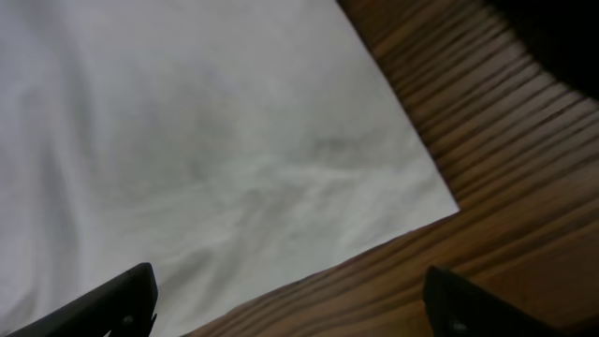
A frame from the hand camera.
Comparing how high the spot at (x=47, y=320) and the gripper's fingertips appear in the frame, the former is lower.
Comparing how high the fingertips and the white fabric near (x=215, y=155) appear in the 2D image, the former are lower.
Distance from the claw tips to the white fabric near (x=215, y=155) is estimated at 3.0 in.
